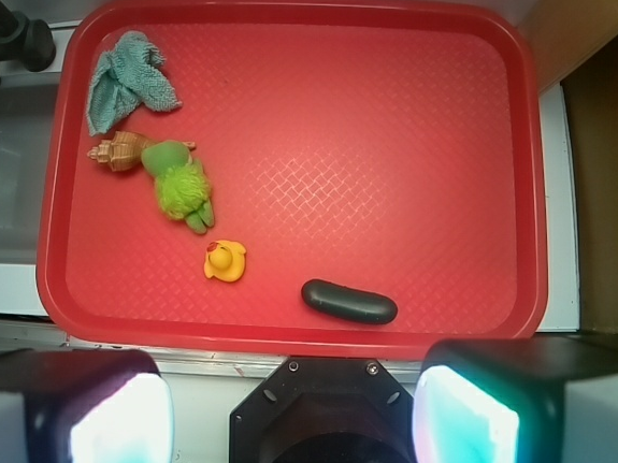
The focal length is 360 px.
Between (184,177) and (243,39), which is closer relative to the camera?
(184,177)

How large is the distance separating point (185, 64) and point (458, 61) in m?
0.242

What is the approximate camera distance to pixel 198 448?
0.267 m

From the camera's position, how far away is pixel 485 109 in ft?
1.027

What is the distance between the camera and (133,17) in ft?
1.011

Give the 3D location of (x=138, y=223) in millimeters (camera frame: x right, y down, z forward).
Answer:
(-144, -7, 289)

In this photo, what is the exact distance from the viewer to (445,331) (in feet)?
0.937

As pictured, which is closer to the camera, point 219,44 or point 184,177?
point 184,177

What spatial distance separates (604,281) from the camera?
27.8cm

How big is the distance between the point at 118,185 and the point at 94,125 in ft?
0.172

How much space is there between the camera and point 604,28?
243mm

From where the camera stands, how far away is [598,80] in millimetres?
287

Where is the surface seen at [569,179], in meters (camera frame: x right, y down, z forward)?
(0.225, -0.045, 0.309)

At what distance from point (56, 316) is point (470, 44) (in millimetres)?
426

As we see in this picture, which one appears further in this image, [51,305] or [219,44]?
[219,44]

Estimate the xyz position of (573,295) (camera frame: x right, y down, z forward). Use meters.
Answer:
(0.222, 0.053, 0.295)

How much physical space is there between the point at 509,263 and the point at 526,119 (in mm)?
121

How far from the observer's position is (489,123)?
31.2 centimetres

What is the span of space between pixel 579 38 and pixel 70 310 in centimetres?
46.4

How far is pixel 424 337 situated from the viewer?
0.281 meters

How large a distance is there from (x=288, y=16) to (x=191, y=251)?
223 millimetres
